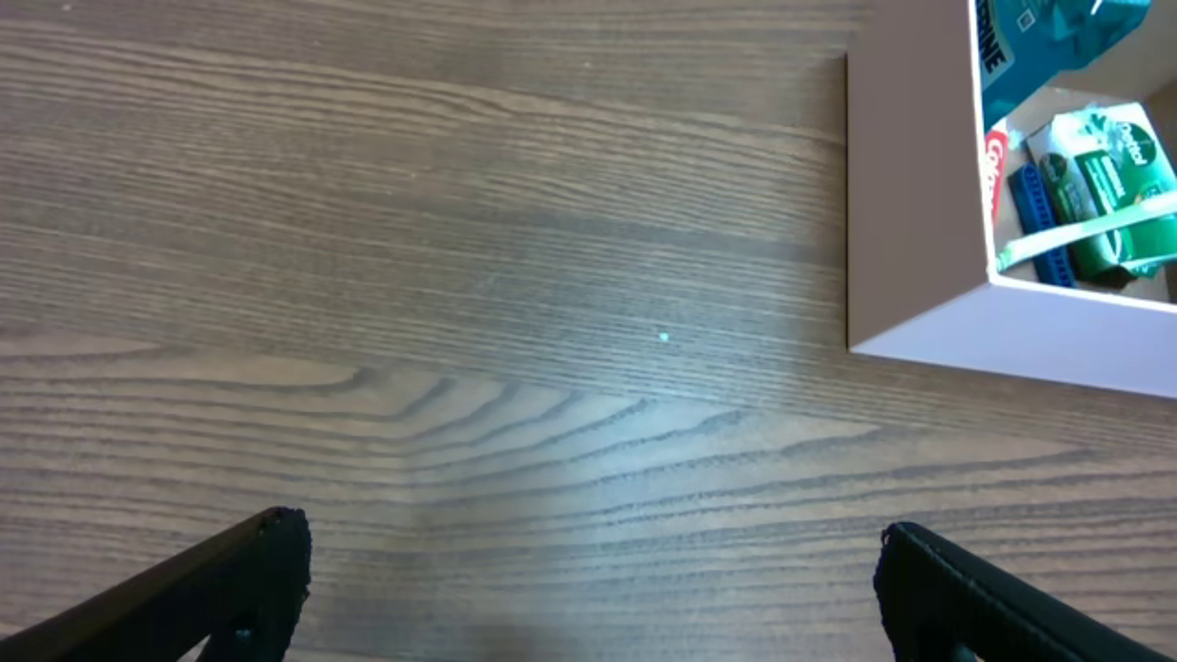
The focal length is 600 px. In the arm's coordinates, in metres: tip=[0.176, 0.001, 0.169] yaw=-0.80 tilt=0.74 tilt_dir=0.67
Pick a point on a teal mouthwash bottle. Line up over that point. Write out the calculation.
Teal mouthwash bottle: at (1043, 37)
Where the gripper would land: (549, 518)
Offset right in the picture ≈ 0.176 m
Offset up in the picture ≈ 0.177 m
Picture right, in the arm's axes = (cos(yaw), sin(yaw)) = (cos(-0.80), sin(-0.80)) = (0.697, -0.717)
Picture up, in the arm's axes = (-sin(yaw), cos(yaw)) = (0.717, 0.697)
Move = offset right * picture right + offset up * picture up = 0.176 * (0.697, -0.717) + 0.177 * (0.717, 0.697) = (0.250, -0.003) m
Target = tip + move = (0.176, 0.001) + (0.250, -0.003) = (0.426, -0.002) m
Length of the move = sqrt(0.250^2 + (-0.003)^2) = 0.250 m
Lined up already (within 0.02 m)? 0.250 >= 0.02, so no
